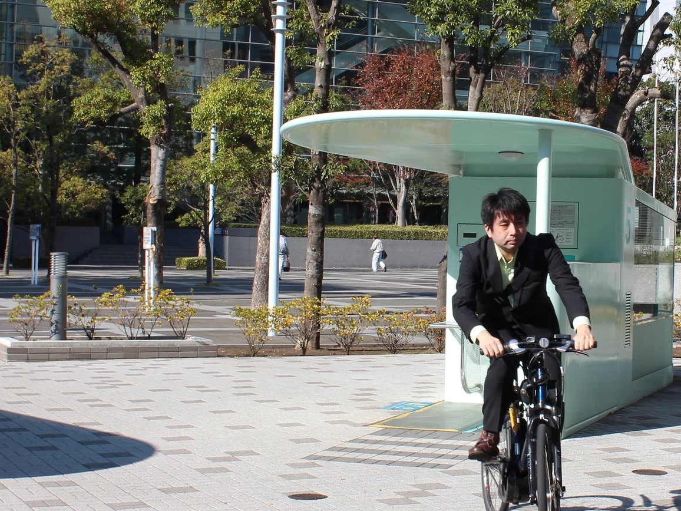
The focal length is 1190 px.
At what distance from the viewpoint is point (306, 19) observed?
21.4 meters

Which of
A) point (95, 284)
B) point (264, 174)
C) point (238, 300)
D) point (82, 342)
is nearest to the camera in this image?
point (82, 342)

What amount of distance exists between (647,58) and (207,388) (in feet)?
29.8

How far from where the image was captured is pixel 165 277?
145 ft

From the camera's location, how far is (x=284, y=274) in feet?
156

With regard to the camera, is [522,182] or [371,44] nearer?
[522,182]

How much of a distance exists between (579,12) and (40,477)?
36.5ft

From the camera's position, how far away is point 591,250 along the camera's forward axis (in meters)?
11.4

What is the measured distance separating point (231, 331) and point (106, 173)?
36199 mm

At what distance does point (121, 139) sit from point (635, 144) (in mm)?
32318

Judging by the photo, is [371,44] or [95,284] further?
[371,44]

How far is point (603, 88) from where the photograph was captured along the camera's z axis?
60.5ft

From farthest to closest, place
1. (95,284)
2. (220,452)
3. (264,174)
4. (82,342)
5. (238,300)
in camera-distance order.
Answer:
(95,284) > (238,300) > (264,174) > (82,342) > (220,452)

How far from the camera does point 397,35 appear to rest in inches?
2552

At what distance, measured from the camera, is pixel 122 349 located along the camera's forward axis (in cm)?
1590

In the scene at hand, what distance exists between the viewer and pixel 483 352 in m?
5.44

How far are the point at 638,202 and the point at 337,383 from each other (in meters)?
4.07

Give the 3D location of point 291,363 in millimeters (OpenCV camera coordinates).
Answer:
(-630, 1423, 15860)

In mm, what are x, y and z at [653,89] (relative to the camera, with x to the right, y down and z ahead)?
(4618, -2468, 17278)

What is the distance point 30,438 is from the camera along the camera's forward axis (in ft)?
30.9

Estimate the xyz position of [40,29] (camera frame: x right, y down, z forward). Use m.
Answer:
(-14.91, -11.36, 62.25)

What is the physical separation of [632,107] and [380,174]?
38187 mm

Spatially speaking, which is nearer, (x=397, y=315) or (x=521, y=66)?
(x=397, y=315)
